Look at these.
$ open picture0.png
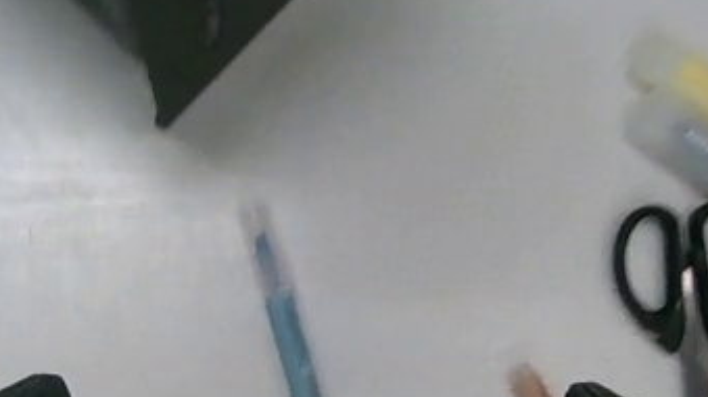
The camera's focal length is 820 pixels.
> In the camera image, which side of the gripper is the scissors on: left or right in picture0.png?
right
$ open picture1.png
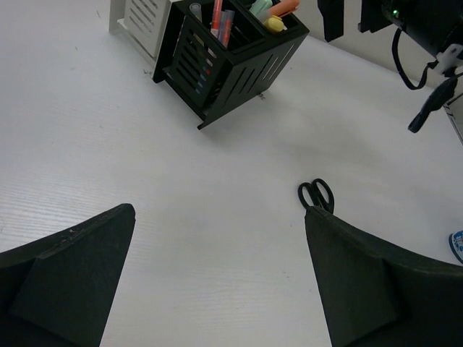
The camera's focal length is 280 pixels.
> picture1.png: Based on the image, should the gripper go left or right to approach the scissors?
right
